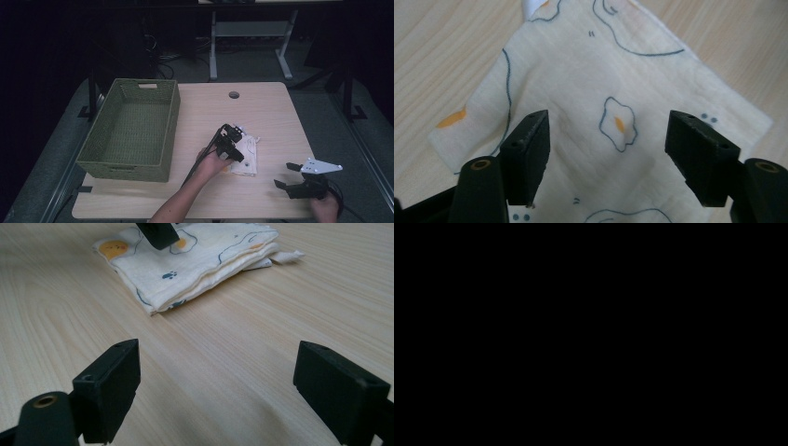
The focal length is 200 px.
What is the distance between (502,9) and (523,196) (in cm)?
13.3

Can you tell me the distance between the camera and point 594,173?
0.408ft

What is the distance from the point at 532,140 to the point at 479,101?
7.3cm

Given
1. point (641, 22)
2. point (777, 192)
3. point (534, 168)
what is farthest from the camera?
point (641, 22)

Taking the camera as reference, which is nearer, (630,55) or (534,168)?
(534,168)

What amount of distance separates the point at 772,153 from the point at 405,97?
239 mm

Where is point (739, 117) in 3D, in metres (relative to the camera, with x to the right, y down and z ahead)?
(0.100, 0.004, 0.135)

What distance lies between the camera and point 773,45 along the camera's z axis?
147 mm

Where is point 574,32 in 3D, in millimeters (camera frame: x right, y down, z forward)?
(-11, -55, 138)

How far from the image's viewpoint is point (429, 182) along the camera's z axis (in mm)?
118

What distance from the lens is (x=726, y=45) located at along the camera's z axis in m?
0.145

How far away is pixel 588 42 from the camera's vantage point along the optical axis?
0.452 feet

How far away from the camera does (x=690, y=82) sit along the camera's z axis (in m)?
0.138

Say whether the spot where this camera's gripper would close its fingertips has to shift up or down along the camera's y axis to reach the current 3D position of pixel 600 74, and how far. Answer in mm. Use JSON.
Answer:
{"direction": "up", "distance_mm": 32}

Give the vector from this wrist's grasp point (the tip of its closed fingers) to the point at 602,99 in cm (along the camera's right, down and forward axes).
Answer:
(-0.2, -1.5, 1.8)

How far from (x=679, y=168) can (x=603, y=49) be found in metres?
0.090

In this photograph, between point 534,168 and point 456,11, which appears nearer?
point 534,168

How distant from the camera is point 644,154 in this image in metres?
0.128

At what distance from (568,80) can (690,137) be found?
0.267 ft

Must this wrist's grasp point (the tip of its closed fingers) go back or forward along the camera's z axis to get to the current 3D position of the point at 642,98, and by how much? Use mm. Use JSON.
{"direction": "forward", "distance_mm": 21}

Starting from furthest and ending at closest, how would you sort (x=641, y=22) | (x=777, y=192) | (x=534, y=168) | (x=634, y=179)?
1. (x=641, y=22)
2. (x=634, y=179)
3. (x=534, y=168)
4. (x=777, y=192)

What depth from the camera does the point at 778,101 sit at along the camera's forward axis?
13.9 centimetres

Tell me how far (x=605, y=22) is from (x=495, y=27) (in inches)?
3.06

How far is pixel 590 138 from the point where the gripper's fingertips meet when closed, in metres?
0.020

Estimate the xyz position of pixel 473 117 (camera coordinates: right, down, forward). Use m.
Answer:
(-0.073, 0.004, 0.124)

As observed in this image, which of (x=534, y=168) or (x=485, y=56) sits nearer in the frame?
(x=534, y=168)

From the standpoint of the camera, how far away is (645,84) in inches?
5.39
